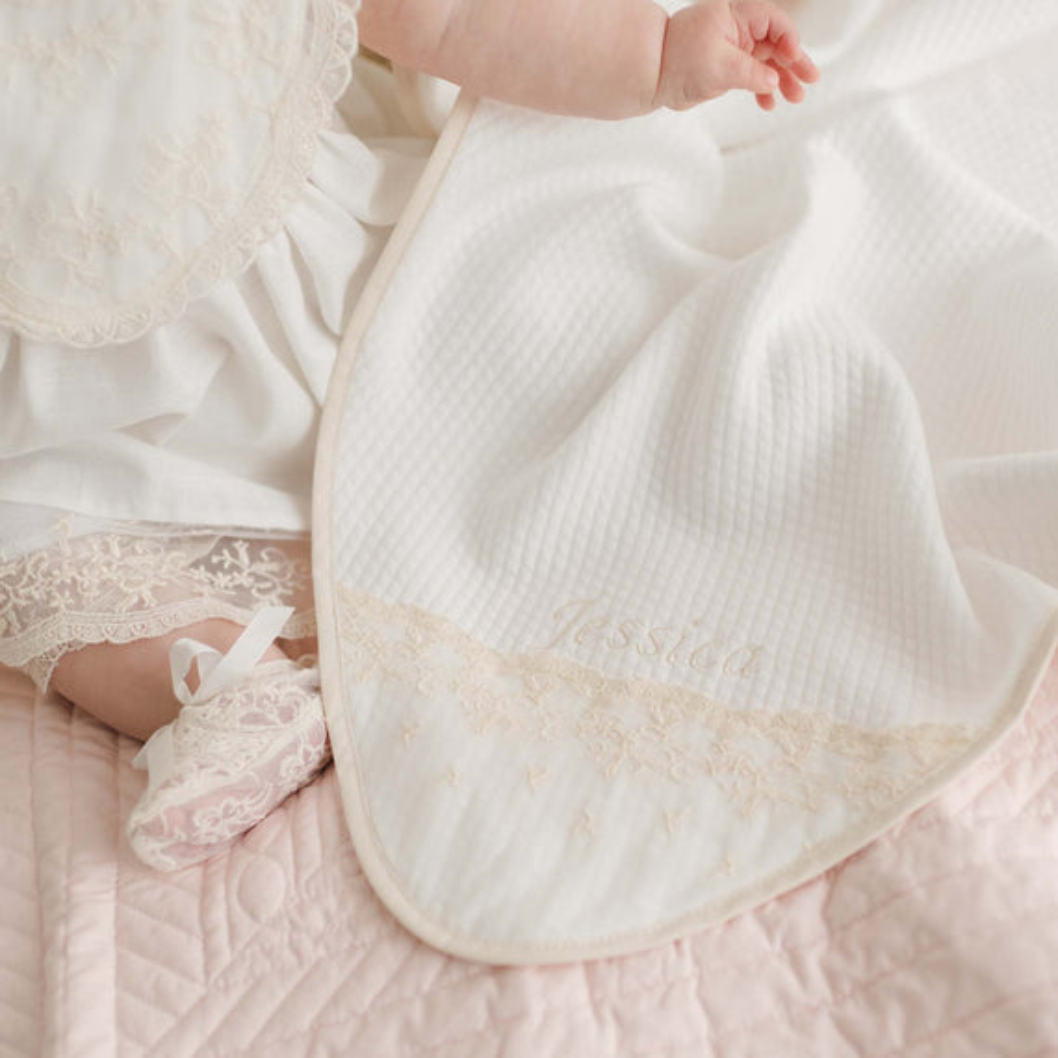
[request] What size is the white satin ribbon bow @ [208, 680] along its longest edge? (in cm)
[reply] 8.1
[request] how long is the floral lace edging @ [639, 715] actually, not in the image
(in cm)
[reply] 21.8
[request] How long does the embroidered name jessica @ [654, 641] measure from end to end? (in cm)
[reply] 8.2
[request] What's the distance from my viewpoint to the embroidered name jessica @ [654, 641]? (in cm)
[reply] 72.1
